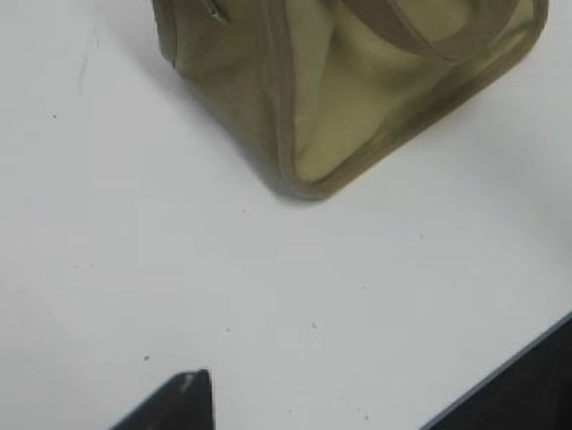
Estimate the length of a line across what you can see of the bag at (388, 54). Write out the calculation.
Actual size ≈ 24.0 cm
Endpoints: (164, 54), (525, 54)
Size in pixels = 525 - 164 = 361 px
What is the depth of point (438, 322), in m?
0.39
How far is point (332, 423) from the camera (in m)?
0.36
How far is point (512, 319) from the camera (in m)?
0.39
